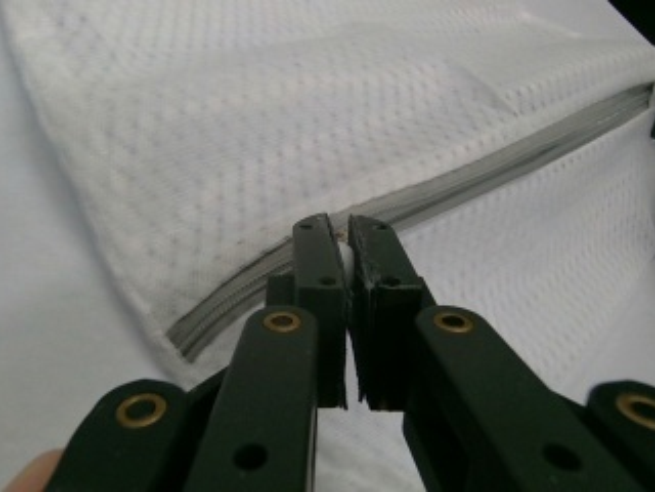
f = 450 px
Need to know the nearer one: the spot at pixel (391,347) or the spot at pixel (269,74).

the spot at pixel (391,347)

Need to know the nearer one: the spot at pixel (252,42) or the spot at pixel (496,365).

the spot at pixel (496,365)

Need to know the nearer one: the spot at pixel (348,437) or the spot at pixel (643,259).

the spot at pixel (348,437)

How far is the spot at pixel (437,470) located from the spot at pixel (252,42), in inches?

around 7.2 in

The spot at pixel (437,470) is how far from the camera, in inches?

around 2.7 in

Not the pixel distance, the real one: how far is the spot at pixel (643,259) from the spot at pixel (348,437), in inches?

around 8.7 in

